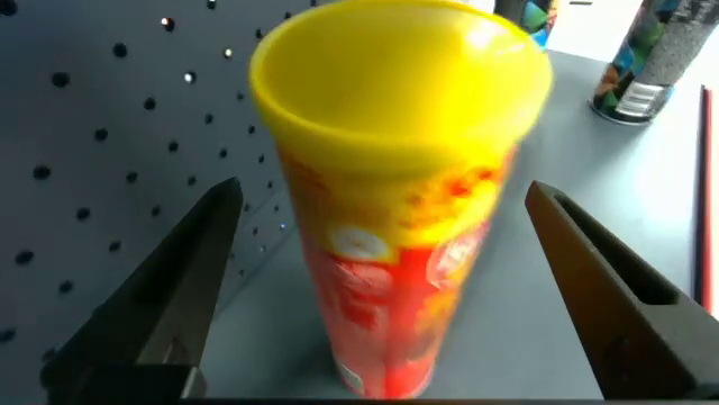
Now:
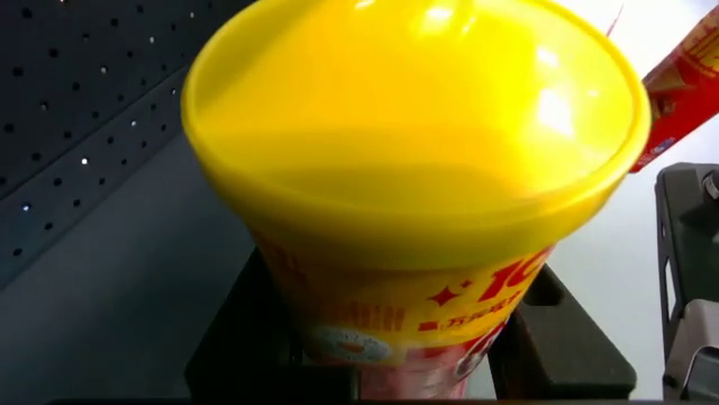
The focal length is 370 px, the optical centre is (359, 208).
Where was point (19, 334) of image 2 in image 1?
[218, 387]
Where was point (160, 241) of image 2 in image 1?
hidden
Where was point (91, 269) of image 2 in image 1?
[276, 322]
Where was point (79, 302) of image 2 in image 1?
[269, 358]
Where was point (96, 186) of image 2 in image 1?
[273, 230]
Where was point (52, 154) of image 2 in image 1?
[249, 202]
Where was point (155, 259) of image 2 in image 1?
hidden
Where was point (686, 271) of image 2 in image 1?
out of view
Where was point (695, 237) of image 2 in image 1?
out of view
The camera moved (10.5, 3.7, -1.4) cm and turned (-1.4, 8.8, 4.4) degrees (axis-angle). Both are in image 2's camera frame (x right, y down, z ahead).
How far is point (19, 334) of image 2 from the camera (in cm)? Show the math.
Same point in image 1: (218, 387)
Lens distortion: small
Corrected for the turn = (218, 387) rotated by (1.4, -8.8, -4.4) degrees = (166, 401)
Shift in x = 166 - 19 = 147 px
Pixels from centre = 166 - 359 = -193 px
Depth = (focal length * move right - pixels from centre * move ahead) / shift = (370 * 10.5 - (-193) * (-1.4)) / 147 = (3885 - 270.2) / 147 = 3614.8 / 147 = 24.6 cm
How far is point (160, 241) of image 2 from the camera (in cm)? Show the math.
Same point in image 1: hidden, so can't triangulate
Depth ≈ 29.1 cm
